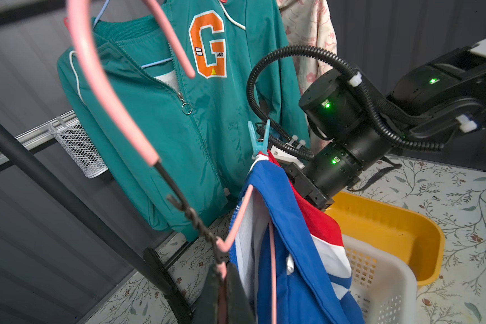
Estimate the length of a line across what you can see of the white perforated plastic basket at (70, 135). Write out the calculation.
Actual size ≈ 16.2 cm
Edges: (57, 117), (100, 173)
Apparent size = √((100 − 57)² + (173 − 117)²) = 71 px
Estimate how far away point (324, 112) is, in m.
0.219
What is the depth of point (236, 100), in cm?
38.3
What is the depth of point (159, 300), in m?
0.518
